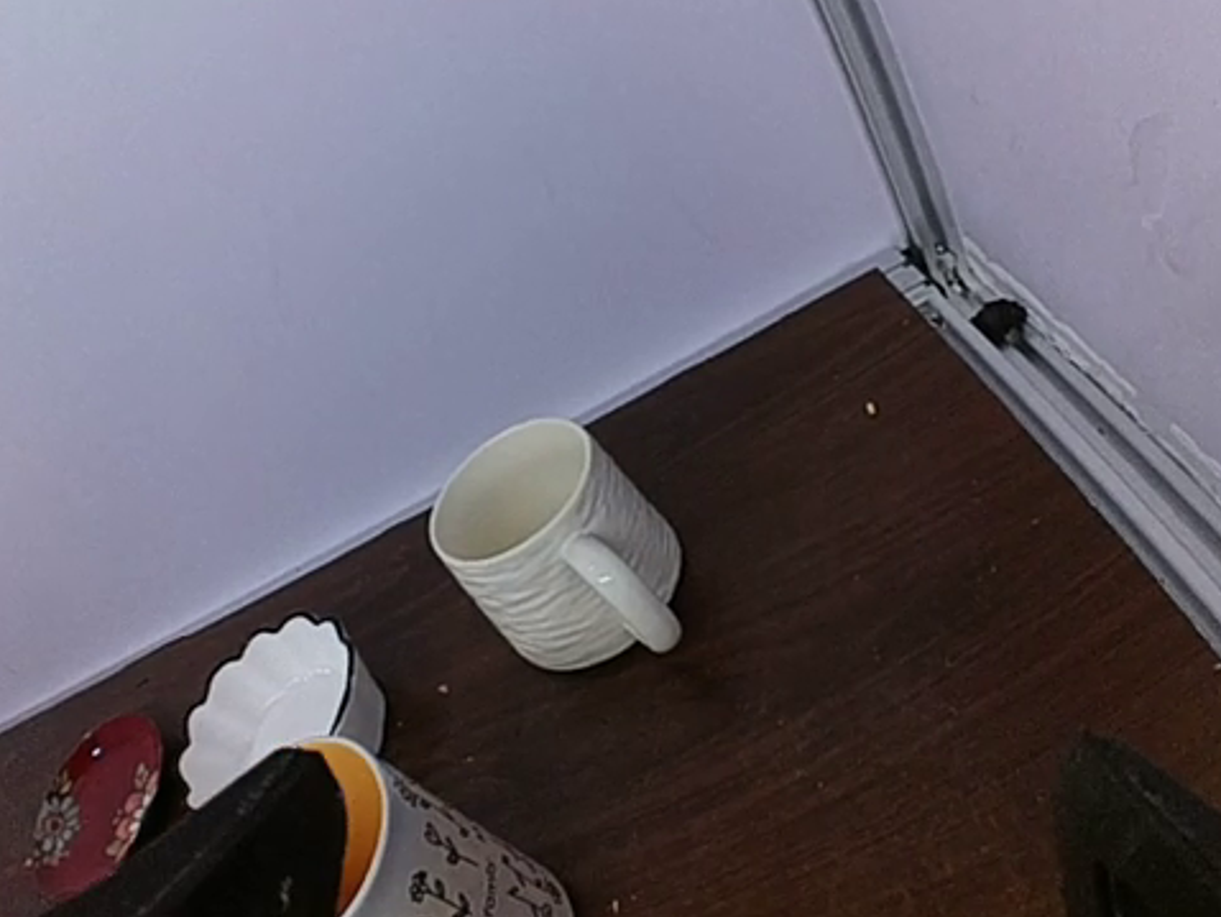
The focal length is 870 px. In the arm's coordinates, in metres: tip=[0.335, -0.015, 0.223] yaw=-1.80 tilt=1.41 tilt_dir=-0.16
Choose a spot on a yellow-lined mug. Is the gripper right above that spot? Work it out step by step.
Yellow-lined mug: pixel (435, 892)
Spot straight below the gripper: below the image
Error right in the image ~ -0.151 m
Error up in the image ~ 0.048 m
Image right, in the arm's axes = (cos(yaw), sin(yaw)) = (cos(-1.80), sin(-1.80)) = (-0.227, -0.974)
Image up, in the arm's axes = (-sin(yaw), cos(yaw)) = (0.974, -0.227)
Move = error right * image right + error up * image up = -0.151 * (-0.227, -0.974) + 0.048 * (0.974, -0.227) = (0.081, 0.136) m
Target = tip + move = (0.335, -0.015) + (0.081, 0.136) = (0.416, 0.121) m
Length of the move = sqrt(0.081**2 + 0.136**2) = 0.158 m
Lined up (within 0.02 m)? 0.158 >= 0.02, so no
